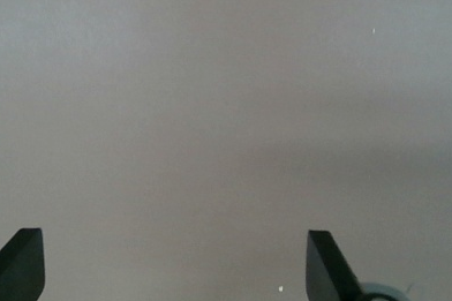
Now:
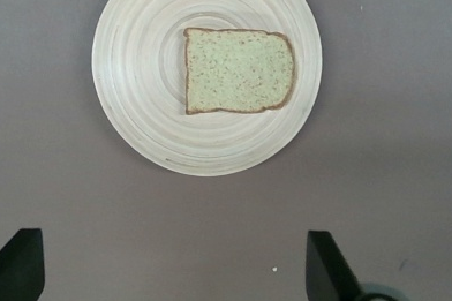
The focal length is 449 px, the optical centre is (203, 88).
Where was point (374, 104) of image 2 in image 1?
[383, 126]
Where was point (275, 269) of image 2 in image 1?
[280, 288]
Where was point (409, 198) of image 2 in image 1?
[417, 221]
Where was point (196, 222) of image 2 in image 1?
[202, 237]
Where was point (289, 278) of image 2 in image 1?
[294, 297]
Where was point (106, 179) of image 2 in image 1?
[115, 192]
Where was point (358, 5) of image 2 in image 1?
[370, 27]
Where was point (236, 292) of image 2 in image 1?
out of view
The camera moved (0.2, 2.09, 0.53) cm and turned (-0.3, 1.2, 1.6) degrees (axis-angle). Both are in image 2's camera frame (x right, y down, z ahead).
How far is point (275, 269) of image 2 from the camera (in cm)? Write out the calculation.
In image 1: (280, 288)
Lens distortion: small
Without the rotation = (280, 288) rotated by (0.3, -1.2, -1.6) degrees = (276, 282)
Parallax in y = 282 - 269 = 13 px
Pixels from centre = 282 - 88 = 194 px
Depth = (focal length · move down - pixels from centre · move ahead) / parallax = (449 · 2.09 - 194 · 0.53) / 13 = (938.41 - 102.82) / 13 = 835.59 / 13 = 64.3 cm
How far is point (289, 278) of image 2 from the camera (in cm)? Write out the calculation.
In image 1: (294, 297)
Lens distortion: small
Without the rotation = (294, 297) rotated by (0.3, -1.2, -1.6) degrees = (290, 291)
Parallax in y = 291 - 278 = 13 px
Pixels from centre = 291 - 88 = 203 px
Depth = (focal length · move down - pixels from centre · move ahead) / parallax = (449 · 2.09 - 203 · 0.53) / 13 = (938.41 - 107.59) / 13 = 830.82 / 13 = 63.9 cm
